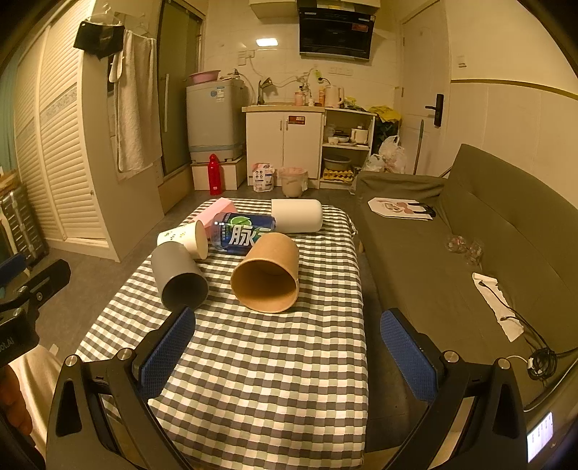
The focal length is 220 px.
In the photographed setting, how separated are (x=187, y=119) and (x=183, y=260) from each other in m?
1.991

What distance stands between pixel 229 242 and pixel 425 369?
13.95 inches

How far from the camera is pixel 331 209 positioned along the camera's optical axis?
1.874ft

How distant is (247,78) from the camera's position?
6.129 feet

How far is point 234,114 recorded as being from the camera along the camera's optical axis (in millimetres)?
1740

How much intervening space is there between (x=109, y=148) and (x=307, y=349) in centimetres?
140.6

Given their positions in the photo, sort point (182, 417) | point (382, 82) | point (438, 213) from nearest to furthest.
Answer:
point (182, 417) → point (438, 213) → point (382, 82)

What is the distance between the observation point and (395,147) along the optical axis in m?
1.810

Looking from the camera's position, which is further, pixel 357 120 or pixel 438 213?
pixel 357 120

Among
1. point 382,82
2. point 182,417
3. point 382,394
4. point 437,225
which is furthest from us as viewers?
point 382,82

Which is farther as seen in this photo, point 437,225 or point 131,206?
point 131,206

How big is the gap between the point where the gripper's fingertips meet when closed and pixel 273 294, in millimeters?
192

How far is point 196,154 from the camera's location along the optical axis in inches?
74.35

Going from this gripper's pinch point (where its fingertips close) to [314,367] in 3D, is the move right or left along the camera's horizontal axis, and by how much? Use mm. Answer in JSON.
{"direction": "right", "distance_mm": 28}

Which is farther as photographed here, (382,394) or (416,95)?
(416,95)

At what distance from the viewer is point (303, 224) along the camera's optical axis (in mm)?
437

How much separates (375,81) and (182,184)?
7.281 ft

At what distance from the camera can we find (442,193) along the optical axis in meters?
1.026

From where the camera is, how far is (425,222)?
3.125 feet

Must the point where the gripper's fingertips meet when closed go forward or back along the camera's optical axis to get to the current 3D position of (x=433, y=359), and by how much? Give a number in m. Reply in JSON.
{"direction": "back", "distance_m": 0.069}

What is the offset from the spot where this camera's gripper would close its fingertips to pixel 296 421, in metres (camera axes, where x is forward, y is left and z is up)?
(0.039, -0.006, -0.139)

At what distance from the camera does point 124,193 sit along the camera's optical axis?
43.56 inches

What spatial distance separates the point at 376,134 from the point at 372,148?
0.154 meters

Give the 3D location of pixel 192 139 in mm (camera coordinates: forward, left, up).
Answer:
(1801, 917, 976)

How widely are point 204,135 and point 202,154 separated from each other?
192 mm

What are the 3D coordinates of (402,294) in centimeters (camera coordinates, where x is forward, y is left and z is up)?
(60.2, -34.4, -15.6)

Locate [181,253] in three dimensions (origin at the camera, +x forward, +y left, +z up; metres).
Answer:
(0.294, 0.155, -0.015)
